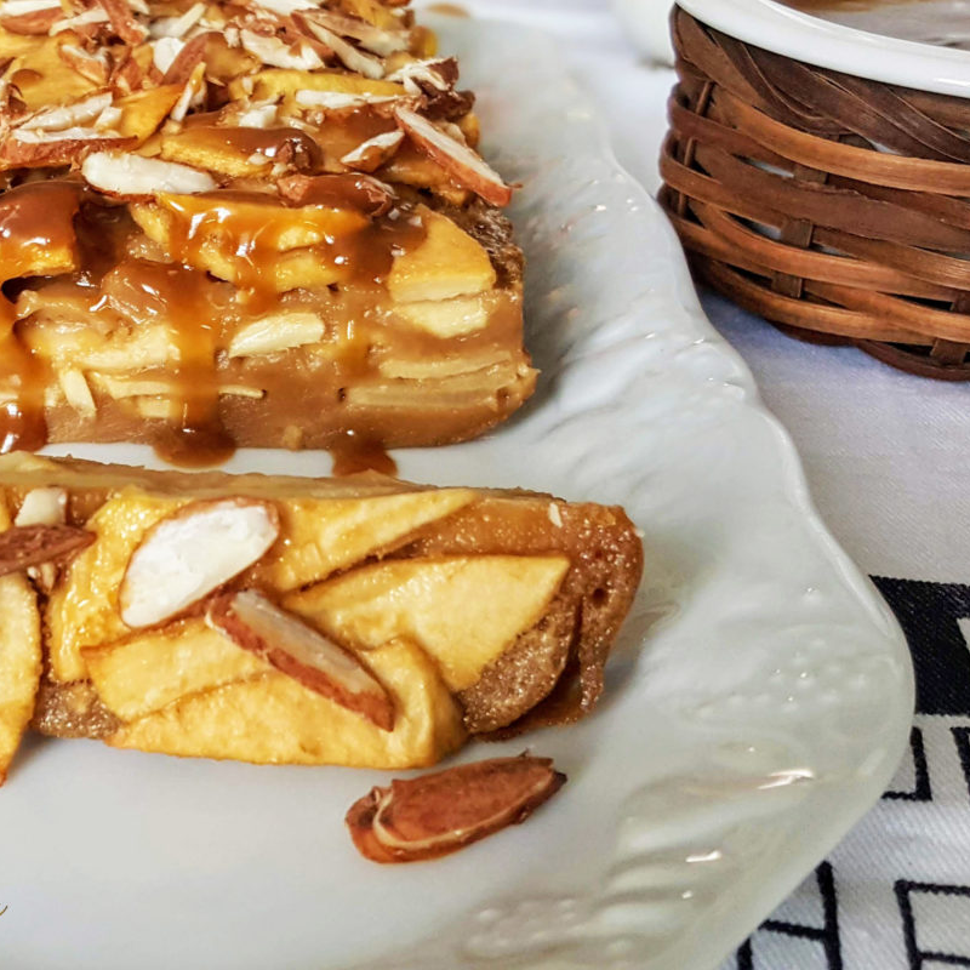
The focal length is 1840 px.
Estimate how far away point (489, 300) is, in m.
0.245
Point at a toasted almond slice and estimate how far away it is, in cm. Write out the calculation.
Location: (449, 809)
Opposite edges: (352, 837), (564, 775)
Size in the image = √((564 - 352)² + (837 - 775)²) = 221 px
Physical size ≈ 2.2 cm
Distance = focal length × physical size / size in the image = 1840 × 2.2 / 221 = 18.3 cm
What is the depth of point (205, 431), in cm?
25.5
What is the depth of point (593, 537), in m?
0.194
